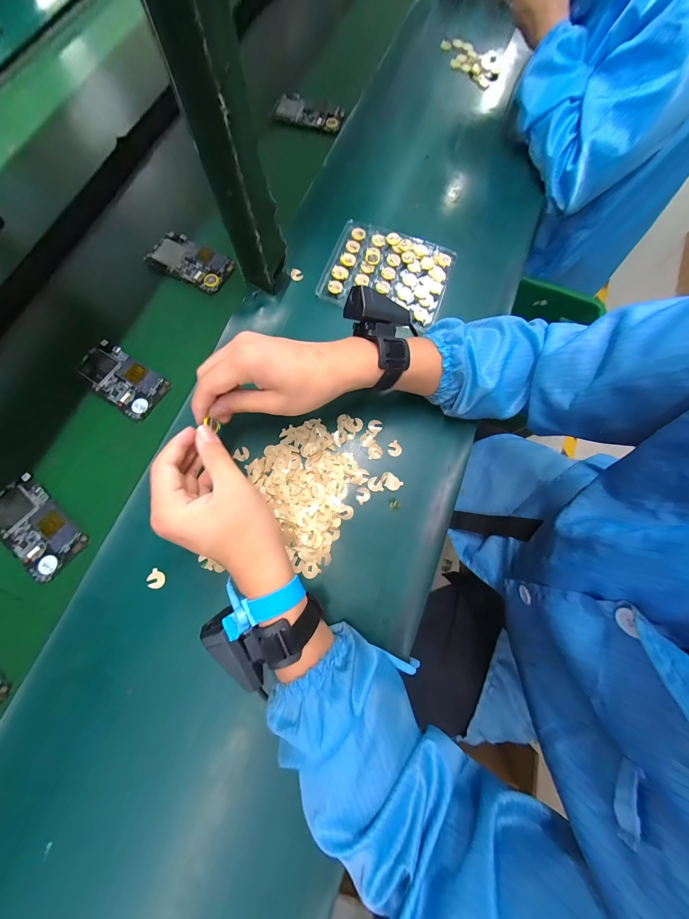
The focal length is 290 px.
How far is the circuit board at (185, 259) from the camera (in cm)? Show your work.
Endpoints: (155, 245), (226, 280)
Actual size ≈ 11.8 cm
Size in the image = √((226 − 155)² + (280 − 245)²) = 79 px
Depth = focal length × actual size / size in the image = 290 × 11.8 / 79 = 43.3 cm
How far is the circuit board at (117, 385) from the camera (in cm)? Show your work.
Endpoints: (86, 353), (156, 404)
Actual size ≈ 11.5 cm
Size in the image = √((156 − 86)² + (404 − 353)²) = 87 px
Depth = focal length × actual size / size in the image = 290 × 11.5 / 87 = 38.3 cm
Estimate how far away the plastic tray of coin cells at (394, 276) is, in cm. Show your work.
Endpoints: (331, 254), (446, 291)
Actual size ≈ 17.3 cm
Size in the image = √((446 − 331)² + (291 − 254)²) = 121 px
Depth = focal length × actual size / size in the image = 290 × 17.3 / 121 = 41.5 cm
